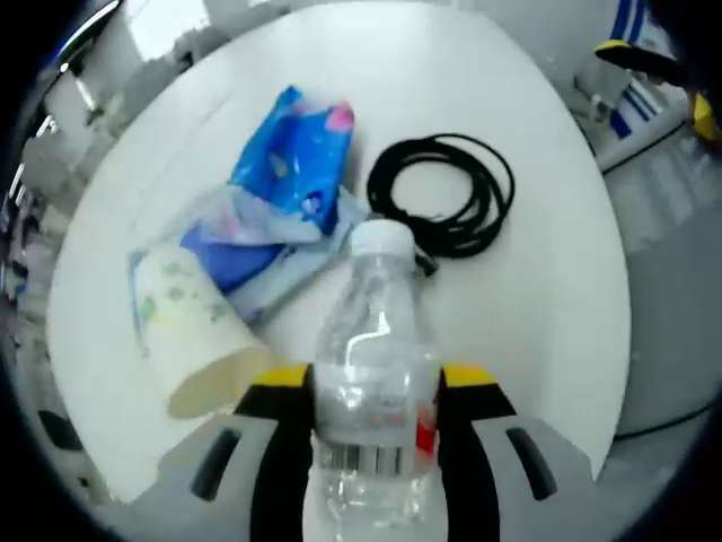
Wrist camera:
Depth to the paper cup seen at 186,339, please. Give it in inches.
Roughly 3 in.
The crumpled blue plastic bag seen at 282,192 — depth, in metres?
The camera is 0.14 m from the crumpled blue plastic bag seen at 282,192.
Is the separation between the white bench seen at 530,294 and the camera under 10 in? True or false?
True
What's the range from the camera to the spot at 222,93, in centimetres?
The camera is 30 cm from the spot at 222,93.
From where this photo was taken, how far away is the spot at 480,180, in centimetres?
Roughly 17 cm.
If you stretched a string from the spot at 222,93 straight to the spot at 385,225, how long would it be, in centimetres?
Just about 45 cm.
